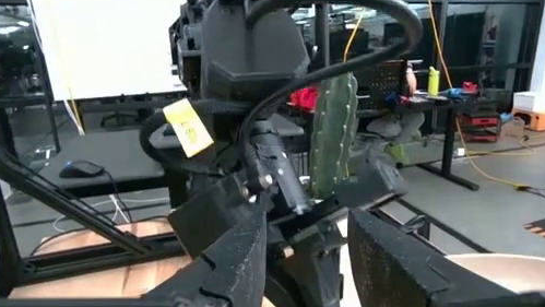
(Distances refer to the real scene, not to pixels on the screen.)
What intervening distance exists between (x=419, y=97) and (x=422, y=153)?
1.065 meters

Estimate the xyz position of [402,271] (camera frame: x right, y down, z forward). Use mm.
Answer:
(25, 23, 68)

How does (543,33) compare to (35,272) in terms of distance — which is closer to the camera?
(35,272)

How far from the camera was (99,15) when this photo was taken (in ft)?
10.417

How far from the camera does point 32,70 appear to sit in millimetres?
3354

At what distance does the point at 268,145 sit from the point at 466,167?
4040mm

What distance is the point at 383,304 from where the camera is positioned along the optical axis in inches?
3.05

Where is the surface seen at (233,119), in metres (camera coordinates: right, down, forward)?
(-0.026, -0.022, 0.239)

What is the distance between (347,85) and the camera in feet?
1.887

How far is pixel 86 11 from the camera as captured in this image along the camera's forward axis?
314.6 cm

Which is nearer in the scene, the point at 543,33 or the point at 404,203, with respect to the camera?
the point at 404,203

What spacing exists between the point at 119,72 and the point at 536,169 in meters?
4.230

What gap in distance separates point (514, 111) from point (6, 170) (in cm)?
606.4

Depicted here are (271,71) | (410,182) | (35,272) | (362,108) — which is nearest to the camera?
(271,71)

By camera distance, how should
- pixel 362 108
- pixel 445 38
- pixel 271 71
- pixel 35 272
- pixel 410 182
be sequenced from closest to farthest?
pixel 271 71 < pixel 35 272 < pixel 362 108 < pixel 410 182 < pixel 445 38

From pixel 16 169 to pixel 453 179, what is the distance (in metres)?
3.516

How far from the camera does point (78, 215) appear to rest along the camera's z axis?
0.660m

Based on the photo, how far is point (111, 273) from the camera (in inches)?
26.17

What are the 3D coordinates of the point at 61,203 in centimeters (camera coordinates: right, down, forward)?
(-38.3, 9.2, 64.3)

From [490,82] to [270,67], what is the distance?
18.952ft

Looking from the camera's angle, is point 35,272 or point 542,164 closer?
point 35,272

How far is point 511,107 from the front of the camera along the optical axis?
5155 millimetres

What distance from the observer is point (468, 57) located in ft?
15.706
